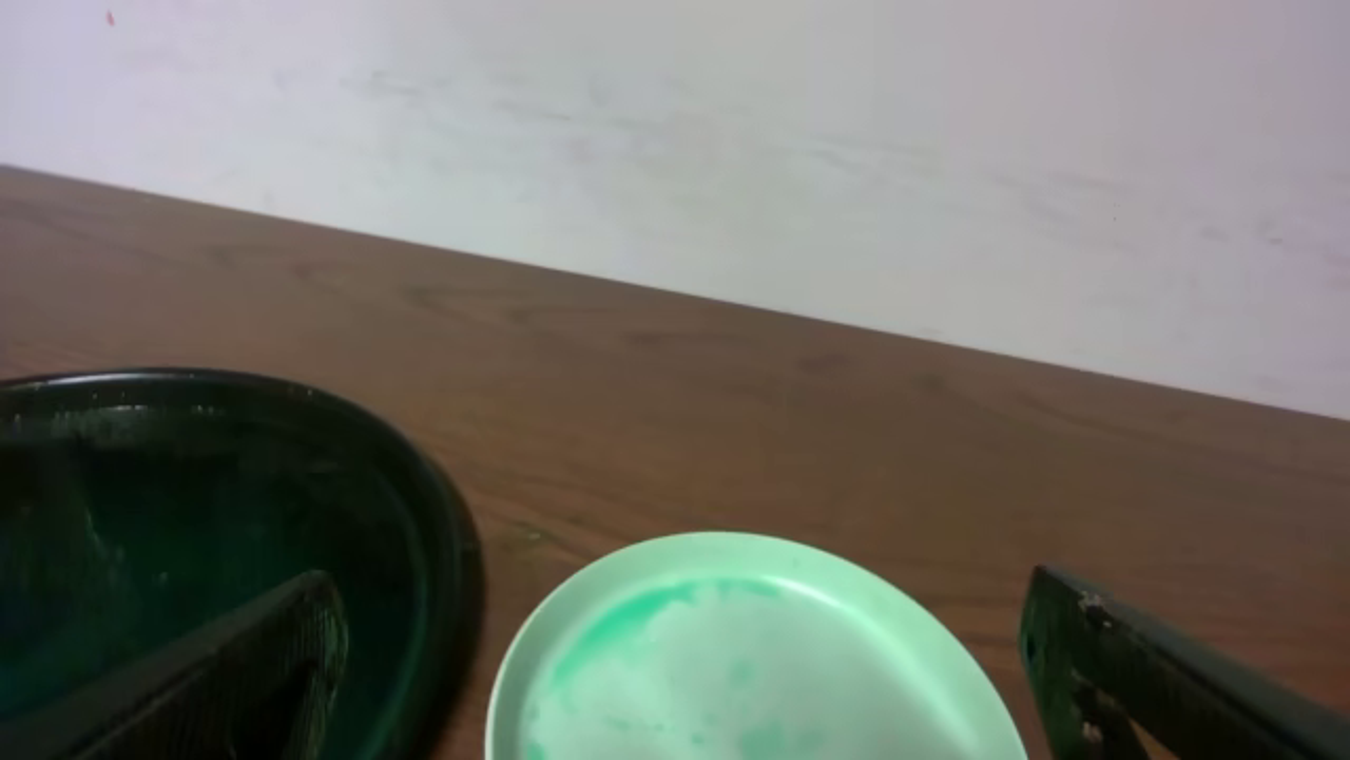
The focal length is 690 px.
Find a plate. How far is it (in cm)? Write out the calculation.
Position in the image: (724, 647)
Opposite edges: (511, 646), (960, 646)
Span in pixels = 960 - 511 = 449 px
Physical span: about 18.2 cm
Distance = focal length * physical span / span in pixels = 690 * 18.2 / 449 = 28.0 cm
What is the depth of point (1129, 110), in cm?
48.6
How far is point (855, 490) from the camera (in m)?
0.404
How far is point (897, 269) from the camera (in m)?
0.575
